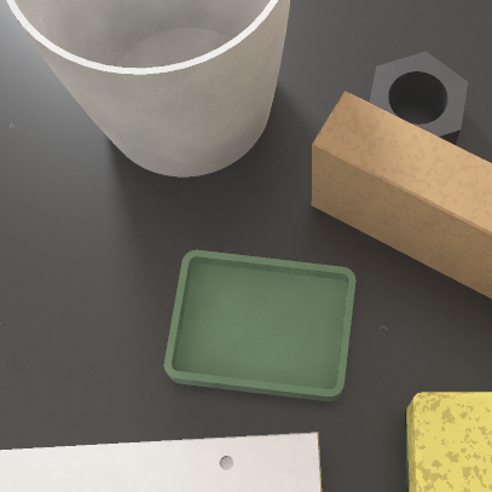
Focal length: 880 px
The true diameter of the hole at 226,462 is 5 mm.
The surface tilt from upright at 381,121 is 90°.
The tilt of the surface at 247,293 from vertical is 90°.
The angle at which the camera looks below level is 70°.
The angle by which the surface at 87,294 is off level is 0°.
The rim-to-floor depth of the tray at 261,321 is 8 mm.
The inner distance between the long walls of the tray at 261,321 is 47 mm.
